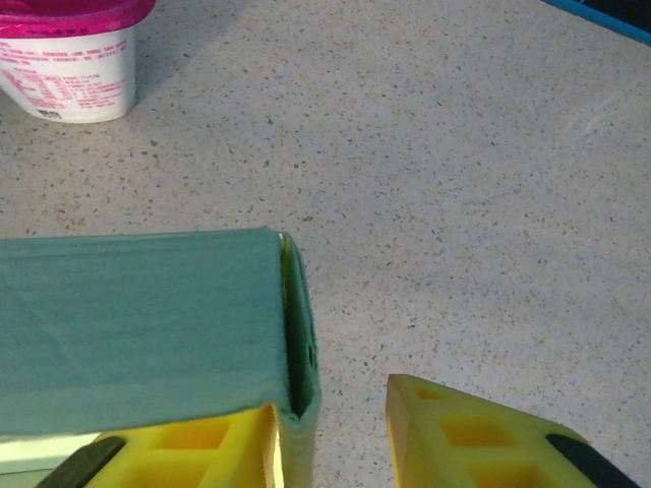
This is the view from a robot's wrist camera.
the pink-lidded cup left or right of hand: left
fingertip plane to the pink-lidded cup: 5in
